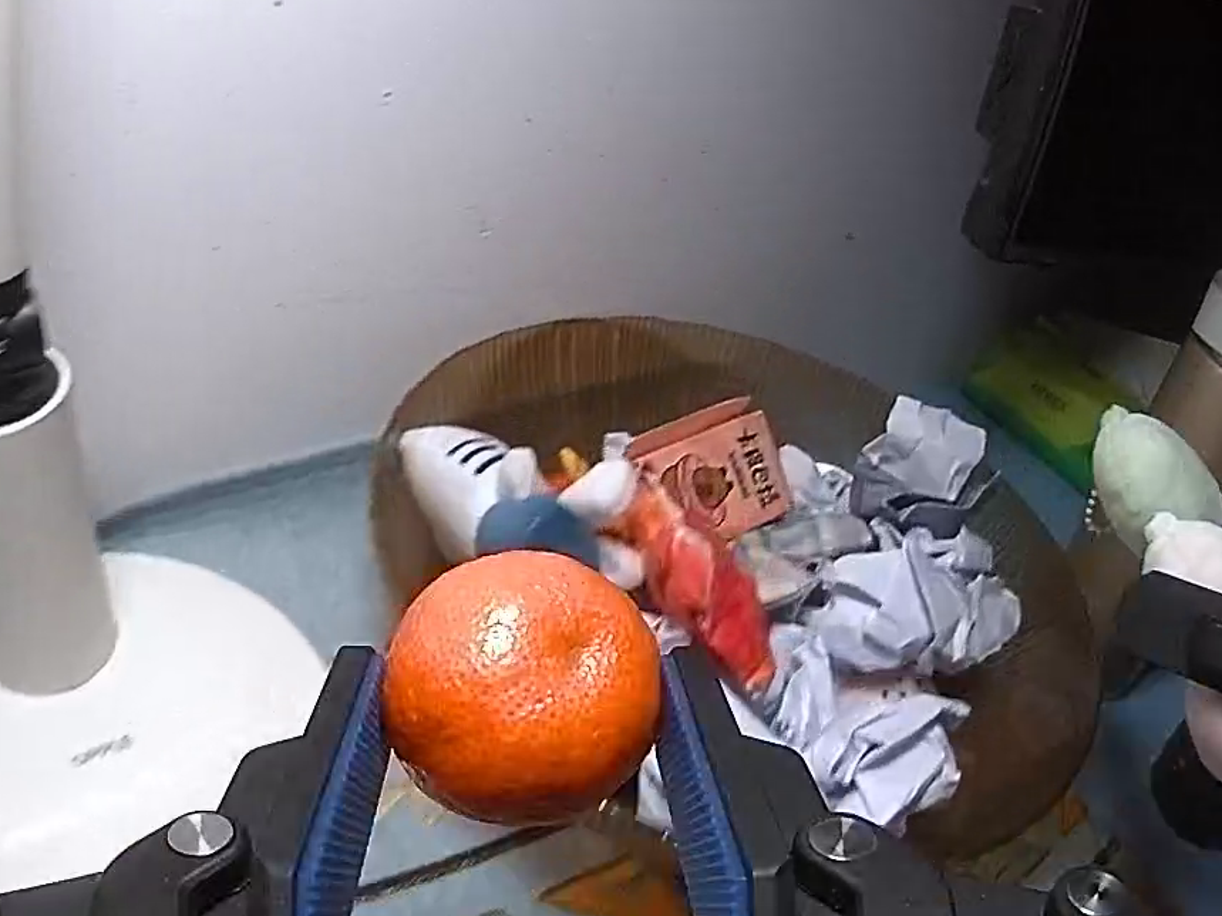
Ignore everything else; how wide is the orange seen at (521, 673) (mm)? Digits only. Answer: 36
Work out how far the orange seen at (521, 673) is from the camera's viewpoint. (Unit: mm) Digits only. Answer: 103
